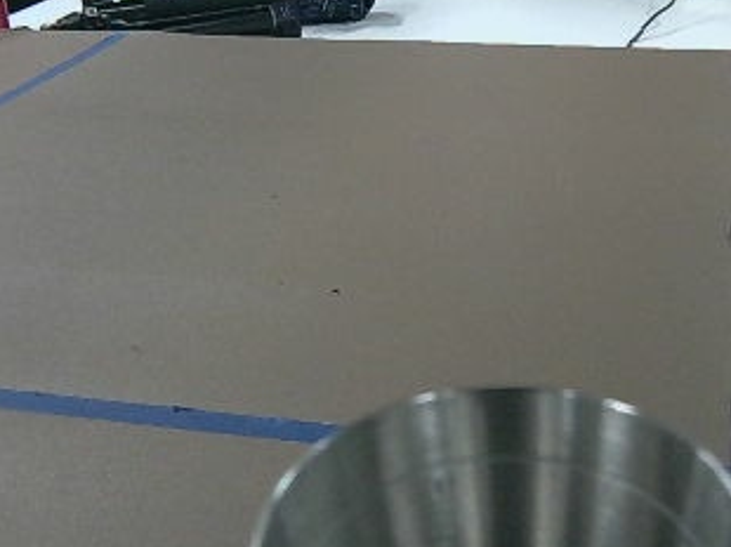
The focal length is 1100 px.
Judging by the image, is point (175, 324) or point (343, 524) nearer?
point (343, 524)

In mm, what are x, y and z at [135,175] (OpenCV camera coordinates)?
(-105, -45, 514)

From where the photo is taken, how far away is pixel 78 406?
34.6cm

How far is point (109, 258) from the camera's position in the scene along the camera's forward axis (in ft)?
1.43

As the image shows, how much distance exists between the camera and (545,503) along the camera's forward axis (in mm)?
125

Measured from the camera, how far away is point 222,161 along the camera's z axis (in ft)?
1.71

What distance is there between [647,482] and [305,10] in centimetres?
103.8

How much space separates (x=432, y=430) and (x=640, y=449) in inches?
0.93

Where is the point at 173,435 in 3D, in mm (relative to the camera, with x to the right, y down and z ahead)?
(-55, 46, 329)

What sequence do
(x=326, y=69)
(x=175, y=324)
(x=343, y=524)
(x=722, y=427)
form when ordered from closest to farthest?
(x=343, y=524) → (x=722, y=427) → (x=175, y=324) → (x=326, y=69)

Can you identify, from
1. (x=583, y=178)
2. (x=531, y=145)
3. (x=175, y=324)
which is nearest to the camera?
(x=175, y=324)

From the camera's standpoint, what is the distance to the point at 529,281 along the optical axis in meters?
0.39

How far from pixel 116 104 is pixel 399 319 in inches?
11.63

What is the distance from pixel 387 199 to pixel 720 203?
0.456 feet

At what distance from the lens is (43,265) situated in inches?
17.12

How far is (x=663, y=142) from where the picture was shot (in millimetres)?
504

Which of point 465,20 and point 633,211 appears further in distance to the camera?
point 465,20

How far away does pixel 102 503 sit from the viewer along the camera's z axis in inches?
11.93

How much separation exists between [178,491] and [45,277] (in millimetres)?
151

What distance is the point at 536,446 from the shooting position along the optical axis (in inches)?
4.90

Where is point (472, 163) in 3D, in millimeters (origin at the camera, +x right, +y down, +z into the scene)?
(49, -50, 496)

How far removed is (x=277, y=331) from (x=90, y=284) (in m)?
0.08

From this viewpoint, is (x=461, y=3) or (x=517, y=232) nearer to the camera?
(x=517, y=232)
